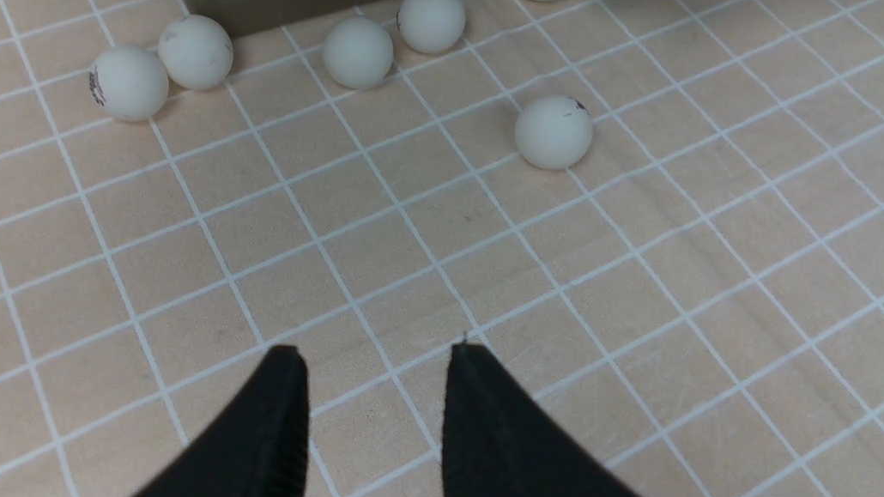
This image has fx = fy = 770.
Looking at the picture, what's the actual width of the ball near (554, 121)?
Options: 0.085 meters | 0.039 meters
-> 0.039 meters
